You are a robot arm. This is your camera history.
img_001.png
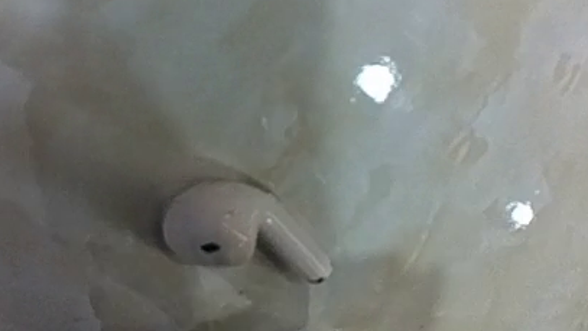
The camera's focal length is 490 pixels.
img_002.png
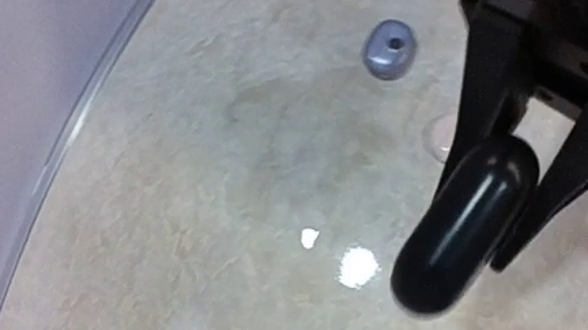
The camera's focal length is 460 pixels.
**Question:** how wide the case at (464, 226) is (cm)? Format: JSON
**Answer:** {"result_cm": 2.4}

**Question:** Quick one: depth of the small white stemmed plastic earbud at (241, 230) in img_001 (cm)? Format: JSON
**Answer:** {"result_cm": 7.7}

